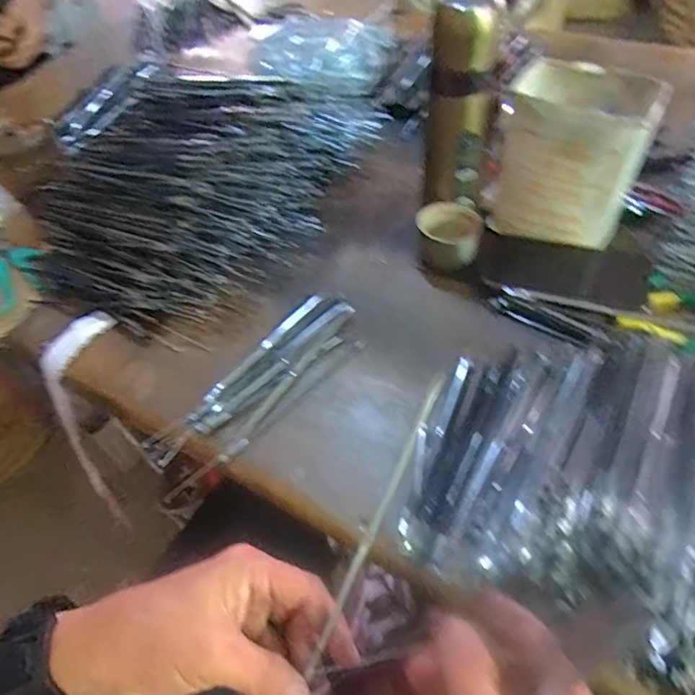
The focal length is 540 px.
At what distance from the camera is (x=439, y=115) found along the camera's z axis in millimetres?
505

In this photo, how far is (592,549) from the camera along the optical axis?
0.328 m

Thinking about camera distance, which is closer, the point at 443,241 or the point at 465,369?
the point at 465,369

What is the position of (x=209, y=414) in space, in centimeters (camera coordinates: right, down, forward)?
(-12.4, 6.0, 48.1)

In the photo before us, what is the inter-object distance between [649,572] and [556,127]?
35.9 centimetres

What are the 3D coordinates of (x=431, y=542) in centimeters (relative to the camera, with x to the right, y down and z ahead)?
(6.1, 14.1, 38.7)

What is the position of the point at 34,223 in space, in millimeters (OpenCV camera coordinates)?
(-371, -146, 633)

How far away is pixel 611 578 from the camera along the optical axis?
32.2cm

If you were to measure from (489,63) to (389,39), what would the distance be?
1.476 feet

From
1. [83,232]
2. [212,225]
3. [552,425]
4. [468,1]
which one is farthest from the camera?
[83,232]

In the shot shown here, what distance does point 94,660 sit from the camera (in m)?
0.252

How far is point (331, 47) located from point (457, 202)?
0.393 metres

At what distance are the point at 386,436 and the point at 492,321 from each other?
168 mm

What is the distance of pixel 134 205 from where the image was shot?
0.545m

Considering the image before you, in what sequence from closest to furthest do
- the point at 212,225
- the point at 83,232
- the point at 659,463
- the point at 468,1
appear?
the point at 659,463
the point at 468,1
the point at 212,225
the point at 83,232

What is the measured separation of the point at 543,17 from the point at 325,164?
85.0 centimetres

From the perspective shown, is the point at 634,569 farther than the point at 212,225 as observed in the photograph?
No

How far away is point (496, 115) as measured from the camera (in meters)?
0.516

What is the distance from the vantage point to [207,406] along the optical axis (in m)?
0.482

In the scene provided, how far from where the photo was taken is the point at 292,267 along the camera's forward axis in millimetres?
582

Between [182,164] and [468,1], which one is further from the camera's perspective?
[182,164]

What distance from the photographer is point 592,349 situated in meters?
0.449

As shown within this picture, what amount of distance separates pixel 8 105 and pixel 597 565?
42.85 inches
